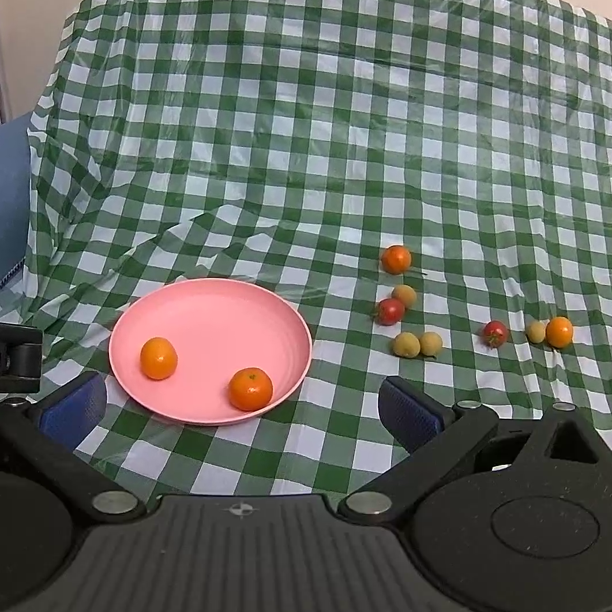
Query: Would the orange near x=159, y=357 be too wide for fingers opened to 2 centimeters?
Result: Yes
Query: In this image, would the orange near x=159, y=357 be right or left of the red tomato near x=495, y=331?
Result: left
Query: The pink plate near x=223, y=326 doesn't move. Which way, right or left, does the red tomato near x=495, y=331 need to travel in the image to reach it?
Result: left
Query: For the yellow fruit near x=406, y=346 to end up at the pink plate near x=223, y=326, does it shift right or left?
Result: left
